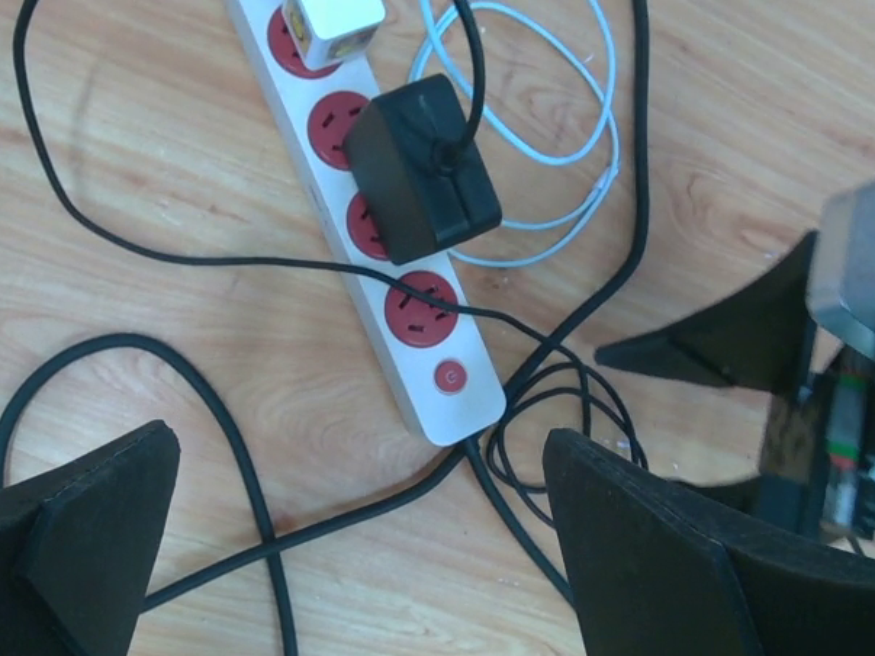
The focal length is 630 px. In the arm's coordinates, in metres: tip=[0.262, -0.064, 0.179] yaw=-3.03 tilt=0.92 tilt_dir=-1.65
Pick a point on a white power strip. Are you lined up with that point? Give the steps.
White power strip: pixel (418, 389)
Spot straight below the gripper: (286, 398)
Gap right in the image: about 0.060 m
Gap up in the image: about 0.005 m
Image right, in the arm's axes = (cos(yaw), sin(yaw)) = (cos(-3.03), sin(-3.03)) = (-0.994, -0.111)
Image up, in the arm's axes = (-sin(yaw), cos(yaw)) = (0.111, -0.994)
Move = gap right * image right + gap up * image up = 0.060 * (-0.994, -0.111) + 0.005 * (0.111, -0.994) = (-0.059, -0.012) m
Target = tip + move = (0.262, -0.064) + (-0.059, -0.012) = (0.203, -0.076) m
Length of the move = sqrt((-0.059)^2 + (-0.012)^2) = 0.060 m
Lined up (within 0.02 m)? 0.060 >= 0.02, so no
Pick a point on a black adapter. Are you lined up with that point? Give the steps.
Black adapter: pixel (421, 167)
Spot straight below the gripper: (286, 398)
Gap right in the image: about 0.038 m
Gap up in the image: about 0.089 m
Image right, in the arm's axes = (cos(yaw), sin(yaw)) = (cos(-3.03), sin(-3.03)) = (-0.994, -0.111)
Image up, in the arm's axes = (-sin(yaw), cos(yaw)) = (0.111, -0.994)
Move = gap right * image right + gap up * image up = 0.038 * (-0.994, -0.111) + 0.089 * (0.111, -0.994) = (-0.028, -0.093) m
Target = tip + move = (0.262, -0.064) + (-0.028, -0.093) = (0.234, -0.157) m
Length of the move = sqrt((-0.028)^2 + (-0.093)^2) = 0.097 m
Lined up (within 0.02 m)? 0.097 >= 0.02, so no
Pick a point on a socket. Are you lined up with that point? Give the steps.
Socket: pixel (421, 308)
Spot straight below the gripper: (286, 398)
Gap right in the image: about 0.060 m
Gap up in the image: about 0.045 m
Image right, in the arm's axes = (cos(yaw), sin(yaw)) = (cos(-3.03), sin(-3.03)) = (-0.994, -0.111)
Image up, in the arm's axes = (-sin(yaw), cos(yaw)) = (0.111, -0.994)
Move = gap right * image right + gap up * image up = 0.060 * (-0.994, -0.111) + 0.045 * (0.111, -0.994) = (-0.055, -0.051) m
Target = tip + move = (0.262, -0.064) + (-0.055, -0.051) = (0.207, -0.115) m
Length of the move = sqrt((-0.055)^2 + (-0.051)^2) = 0.075 m
Lined up (within 0.02 m)? 0.075 >= 0.02, so no
